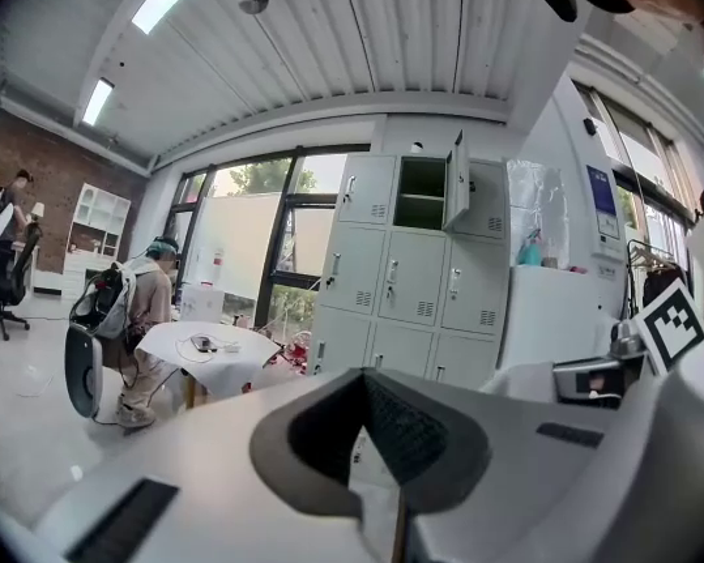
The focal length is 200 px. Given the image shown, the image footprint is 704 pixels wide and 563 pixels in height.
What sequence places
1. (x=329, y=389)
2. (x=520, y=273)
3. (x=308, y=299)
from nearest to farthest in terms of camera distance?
1. (x=329, y=389)
2. (x=520, y=273)
3. (x=308, y=299)

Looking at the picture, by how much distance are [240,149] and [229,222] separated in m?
1.018

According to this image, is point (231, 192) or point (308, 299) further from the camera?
point (231, 192)

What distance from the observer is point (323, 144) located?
1943 millimetres

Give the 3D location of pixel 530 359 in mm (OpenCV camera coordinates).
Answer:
(783, 354, 648)

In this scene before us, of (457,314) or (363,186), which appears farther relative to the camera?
(363,186)

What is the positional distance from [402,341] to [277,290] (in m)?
1.520

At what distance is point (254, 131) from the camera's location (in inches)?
74.93

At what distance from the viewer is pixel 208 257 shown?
1572 millimetres

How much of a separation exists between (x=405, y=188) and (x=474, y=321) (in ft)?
2.747

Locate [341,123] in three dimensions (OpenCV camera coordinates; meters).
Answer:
(-0.116, -1.529, 1.593)

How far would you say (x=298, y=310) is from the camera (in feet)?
6.222

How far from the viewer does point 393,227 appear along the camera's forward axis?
0.924m

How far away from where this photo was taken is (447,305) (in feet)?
2.701

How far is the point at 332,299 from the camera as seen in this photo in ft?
3.181

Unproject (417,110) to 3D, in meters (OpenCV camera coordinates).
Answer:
(0.562, -1.518, 1.348)

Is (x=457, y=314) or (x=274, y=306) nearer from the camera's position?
(x=457, y=314)

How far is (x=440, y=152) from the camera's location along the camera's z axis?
133.0cm

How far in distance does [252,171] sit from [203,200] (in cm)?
103.5

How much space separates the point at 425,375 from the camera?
32.08 inches

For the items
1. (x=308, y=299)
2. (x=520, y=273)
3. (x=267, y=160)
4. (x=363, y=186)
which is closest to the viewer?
(x=520, y=273)

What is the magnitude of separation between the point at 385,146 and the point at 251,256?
1787 millimetres

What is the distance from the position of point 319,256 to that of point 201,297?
1.140 meters
